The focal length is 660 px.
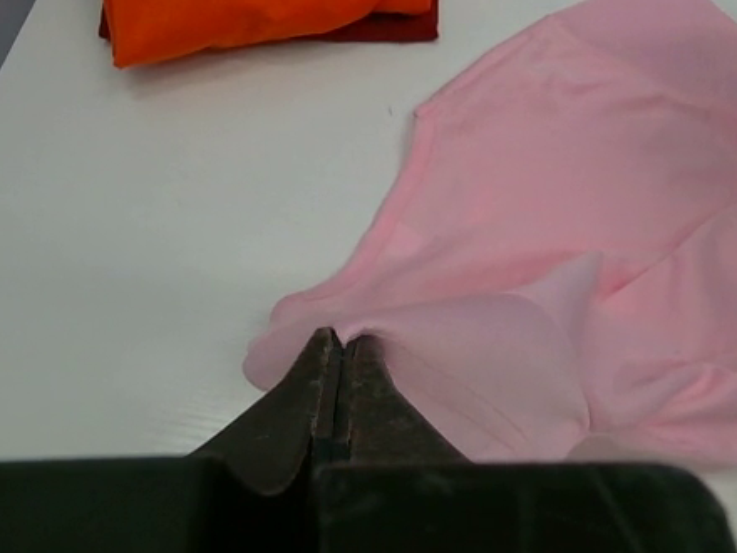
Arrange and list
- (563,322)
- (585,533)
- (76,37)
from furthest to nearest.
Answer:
(76,37), (563,322), (585,533)

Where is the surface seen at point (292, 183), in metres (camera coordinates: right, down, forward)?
(-0.050, -0.061, 0.432)

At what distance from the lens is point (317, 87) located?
0.463 metres

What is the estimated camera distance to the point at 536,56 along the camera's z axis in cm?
47.8

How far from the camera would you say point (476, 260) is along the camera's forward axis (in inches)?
16.12

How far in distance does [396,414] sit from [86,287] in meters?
0.351

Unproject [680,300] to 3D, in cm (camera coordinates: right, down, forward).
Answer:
(18.8, 1.5, 39.0)

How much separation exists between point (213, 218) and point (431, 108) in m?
0.168

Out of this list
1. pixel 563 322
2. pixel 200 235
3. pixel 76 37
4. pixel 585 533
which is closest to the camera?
pixel 585 533

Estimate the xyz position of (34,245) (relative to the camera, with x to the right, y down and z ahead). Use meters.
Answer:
(-0.209, -0.019, 0.410)

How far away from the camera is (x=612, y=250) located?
1.354 feet

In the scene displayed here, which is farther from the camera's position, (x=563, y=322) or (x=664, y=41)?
(x=664, y=41)

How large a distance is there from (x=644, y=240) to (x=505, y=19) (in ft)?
0.662

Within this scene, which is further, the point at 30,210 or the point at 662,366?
the point at 30,210

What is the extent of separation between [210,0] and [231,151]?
9.7 cm

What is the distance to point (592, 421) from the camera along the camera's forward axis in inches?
13.56

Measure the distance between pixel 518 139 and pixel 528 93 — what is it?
0.042 metres

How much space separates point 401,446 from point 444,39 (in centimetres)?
45.0

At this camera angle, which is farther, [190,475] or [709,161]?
[709,161]

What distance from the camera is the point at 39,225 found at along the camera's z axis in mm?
416

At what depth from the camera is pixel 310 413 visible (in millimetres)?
97

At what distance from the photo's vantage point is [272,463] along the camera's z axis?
7.8 centimetres

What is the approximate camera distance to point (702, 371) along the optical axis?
0.362m
